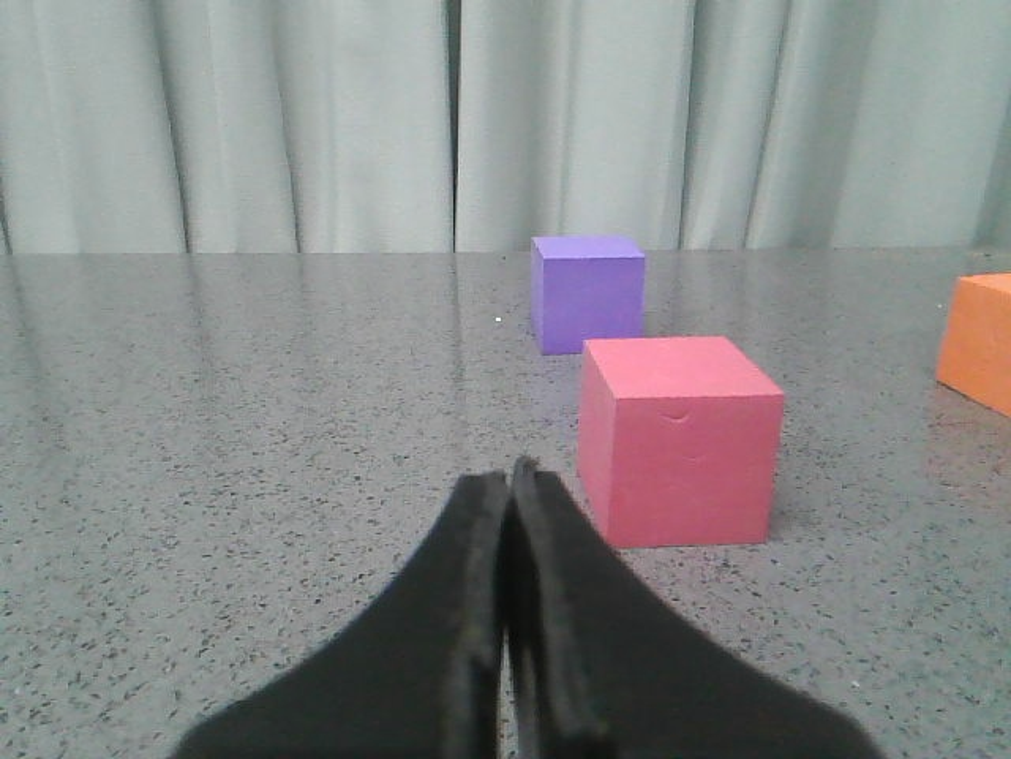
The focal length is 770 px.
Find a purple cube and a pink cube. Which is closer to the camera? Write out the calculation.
Purple cube: pixel (588, 280), depth: about 45.4 cm
Pink cube: pixel (680, 415), depth: about 26.7 cm
Compare the depths: 26.7 < 45.4
Closer to the camera: pink cube
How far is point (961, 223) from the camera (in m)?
0.76
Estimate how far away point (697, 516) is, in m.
0.28
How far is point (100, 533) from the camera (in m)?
0.29
